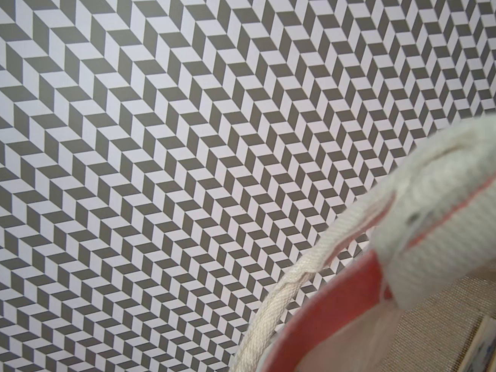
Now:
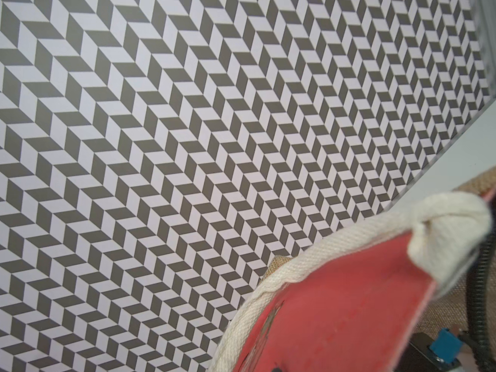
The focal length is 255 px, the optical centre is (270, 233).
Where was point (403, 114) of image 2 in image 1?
[422, 112]
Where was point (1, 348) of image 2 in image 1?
[35, 349]
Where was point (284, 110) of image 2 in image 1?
[284, 119]
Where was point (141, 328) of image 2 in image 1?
[153, 333]
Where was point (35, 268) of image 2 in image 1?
[56, 282]
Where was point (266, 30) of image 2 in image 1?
[261, 37]
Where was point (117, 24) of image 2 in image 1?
[110, 52]
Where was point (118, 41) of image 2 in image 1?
[112, 68]
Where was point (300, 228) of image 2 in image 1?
[305, 238]
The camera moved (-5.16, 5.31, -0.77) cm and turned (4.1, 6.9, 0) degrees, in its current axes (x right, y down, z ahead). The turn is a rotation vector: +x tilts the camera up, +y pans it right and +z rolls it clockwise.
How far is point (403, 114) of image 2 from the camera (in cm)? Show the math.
Same point in image 1: (422, 112)
Lens distortion: small, but non-square pixels can throw off triangulation
Estimated depth ≈ 52.3 cm
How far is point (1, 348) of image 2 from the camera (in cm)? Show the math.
Same point in image 1: (35, 349)
Lens distortion: small, but non-square pixels can throw off triangulation
Estimated depth ≈ 36.9 cm
